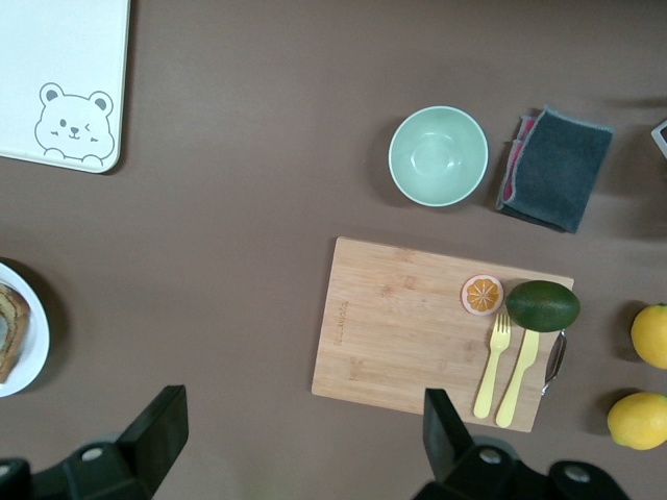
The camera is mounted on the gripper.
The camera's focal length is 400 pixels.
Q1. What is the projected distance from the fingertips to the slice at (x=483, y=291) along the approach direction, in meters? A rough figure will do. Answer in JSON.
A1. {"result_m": 0.38}

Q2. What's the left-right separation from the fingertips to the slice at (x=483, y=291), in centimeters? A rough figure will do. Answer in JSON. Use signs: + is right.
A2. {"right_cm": 22}

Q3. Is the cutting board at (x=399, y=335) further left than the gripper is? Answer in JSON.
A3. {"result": false}

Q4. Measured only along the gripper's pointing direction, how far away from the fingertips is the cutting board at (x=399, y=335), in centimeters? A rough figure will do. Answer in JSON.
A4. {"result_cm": 40}

